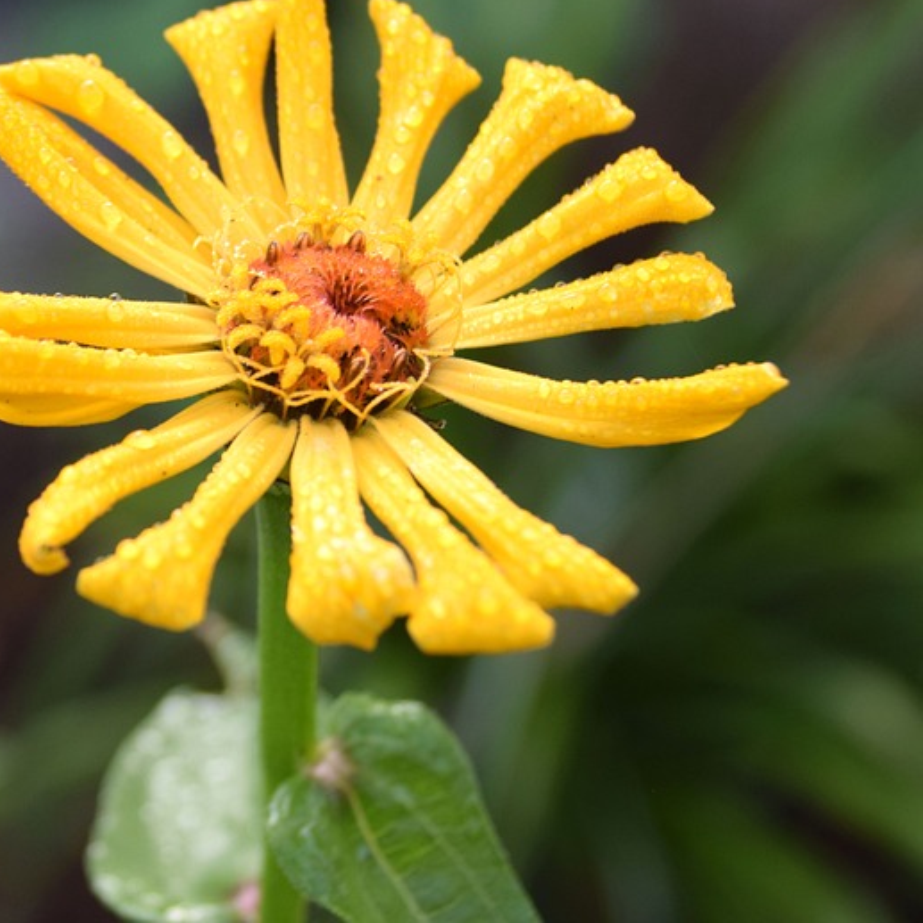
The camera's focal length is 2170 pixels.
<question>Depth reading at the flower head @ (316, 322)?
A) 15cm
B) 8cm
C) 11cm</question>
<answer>A</answer>
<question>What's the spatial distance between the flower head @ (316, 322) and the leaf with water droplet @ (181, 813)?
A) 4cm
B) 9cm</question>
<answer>A</answer>
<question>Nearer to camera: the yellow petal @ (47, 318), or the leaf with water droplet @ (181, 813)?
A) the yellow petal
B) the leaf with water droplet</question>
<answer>A</answer>
